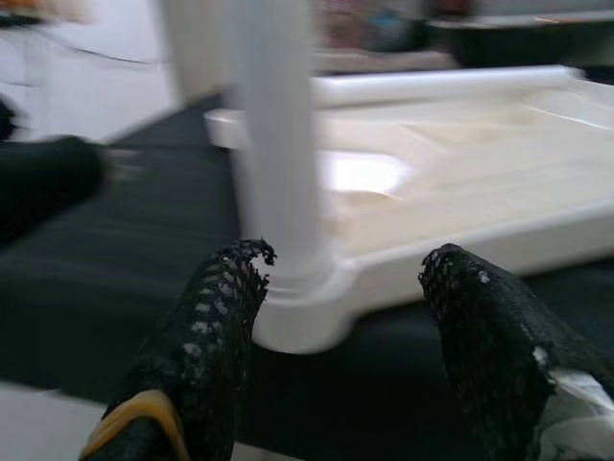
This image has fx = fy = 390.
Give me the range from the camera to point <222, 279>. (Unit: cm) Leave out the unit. 7.6
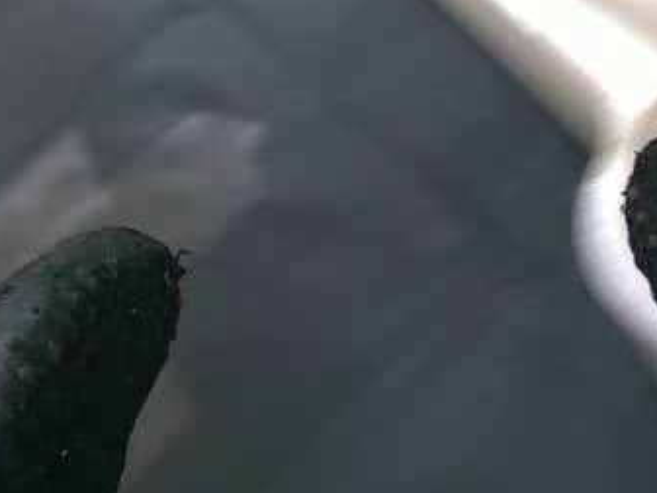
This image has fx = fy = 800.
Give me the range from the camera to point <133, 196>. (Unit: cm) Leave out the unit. 24.5
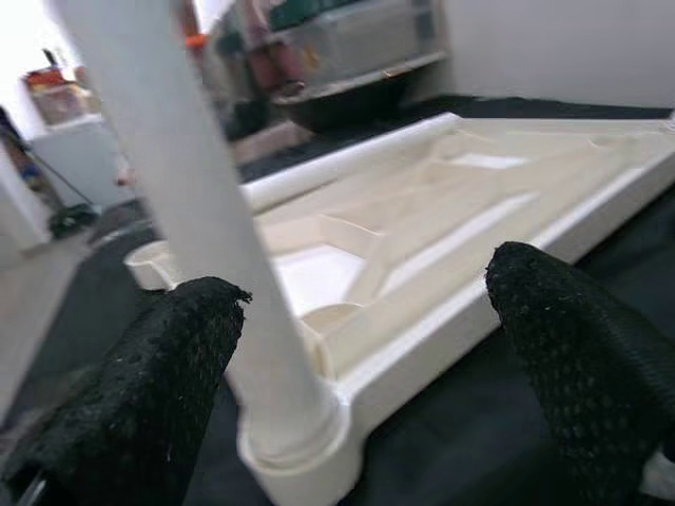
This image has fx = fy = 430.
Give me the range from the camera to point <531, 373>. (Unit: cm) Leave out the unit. 8.5
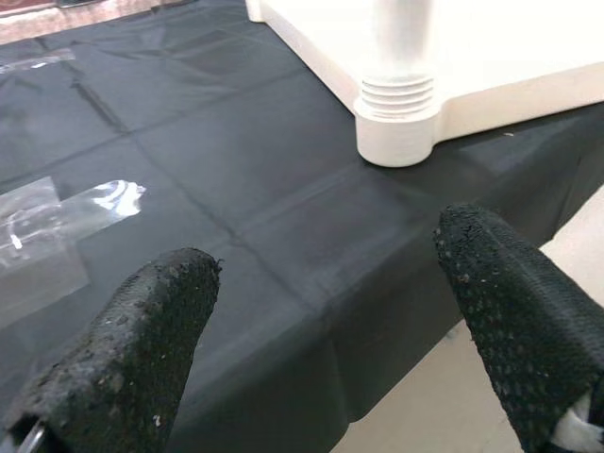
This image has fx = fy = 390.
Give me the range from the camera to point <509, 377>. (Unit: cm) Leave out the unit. 6.9
